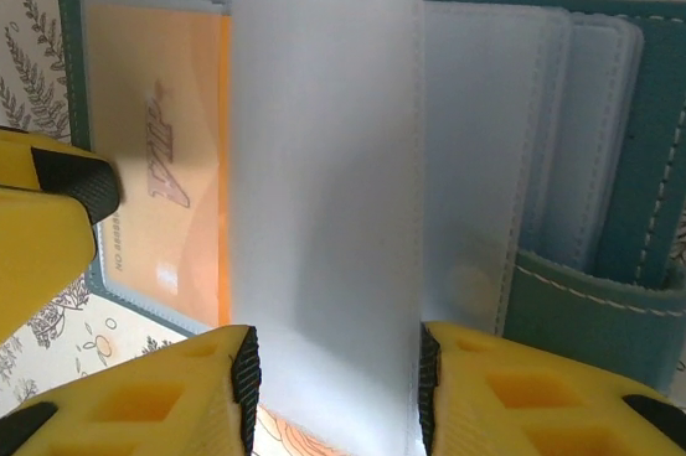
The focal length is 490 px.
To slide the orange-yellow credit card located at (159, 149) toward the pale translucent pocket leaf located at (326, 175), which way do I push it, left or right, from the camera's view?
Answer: right
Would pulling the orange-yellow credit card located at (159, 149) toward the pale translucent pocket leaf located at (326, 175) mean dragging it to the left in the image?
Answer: no
